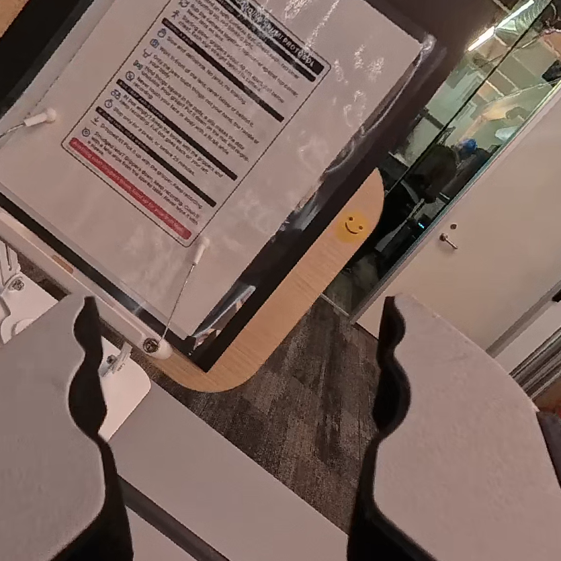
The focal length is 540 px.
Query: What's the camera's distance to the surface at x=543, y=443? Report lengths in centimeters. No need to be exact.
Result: 8
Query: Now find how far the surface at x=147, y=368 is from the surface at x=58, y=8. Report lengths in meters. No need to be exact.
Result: 1.61
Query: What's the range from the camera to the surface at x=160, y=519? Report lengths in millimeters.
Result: 457
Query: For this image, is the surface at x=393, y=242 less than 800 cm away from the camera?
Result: yes
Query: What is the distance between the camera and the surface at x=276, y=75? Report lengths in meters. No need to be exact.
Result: 0.43
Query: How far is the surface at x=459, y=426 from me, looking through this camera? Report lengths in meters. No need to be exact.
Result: 0.09
